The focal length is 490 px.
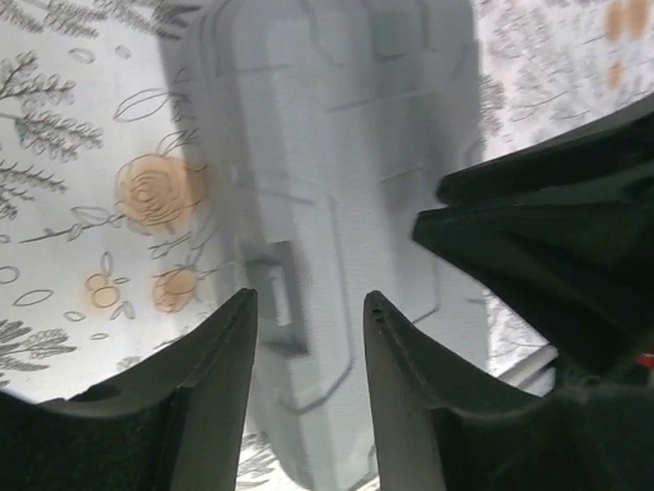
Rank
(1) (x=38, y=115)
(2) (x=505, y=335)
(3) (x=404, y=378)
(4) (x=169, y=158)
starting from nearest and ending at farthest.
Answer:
(3) (x=404, y=378) < (1) (x=38, y=115) < (4) (x=169, y=158) < (2) (x=505, y=335)

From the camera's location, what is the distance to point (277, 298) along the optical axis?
0.17 meters

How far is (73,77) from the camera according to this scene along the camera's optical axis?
0.509 feet

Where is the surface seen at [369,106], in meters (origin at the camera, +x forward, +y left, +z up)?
(0.170, -0.015, 0.048)

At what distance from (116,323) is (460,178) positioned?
140mm

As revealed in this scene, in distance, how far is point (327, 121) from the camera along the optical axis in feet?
0.53

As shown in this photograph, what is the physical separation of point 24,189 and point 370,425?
155mm

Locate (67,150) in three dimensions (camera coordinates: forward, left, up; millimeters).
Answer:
(158, 85, 31)

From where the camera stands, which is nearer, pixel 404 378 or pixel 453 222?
pixel 404 378

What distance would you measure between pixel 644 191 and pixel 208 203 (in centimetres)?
14.4

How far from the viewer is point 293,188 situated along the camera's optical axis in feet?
0.52

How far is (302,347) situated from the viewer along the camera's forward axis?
179mm

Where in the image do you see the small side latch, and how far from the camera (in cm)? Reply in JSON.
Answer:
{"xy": [273, 288], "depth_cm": 17.3}

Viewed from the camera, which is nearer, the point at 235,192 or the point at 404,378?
the point at 404,378

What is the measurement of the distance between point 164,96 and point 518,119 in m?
0.23

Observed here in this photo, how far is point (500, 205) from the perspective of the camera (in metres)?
0.16

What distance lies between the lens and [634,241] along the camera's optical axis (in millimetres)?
135

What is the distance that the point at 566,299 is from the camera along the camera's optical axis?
160mm
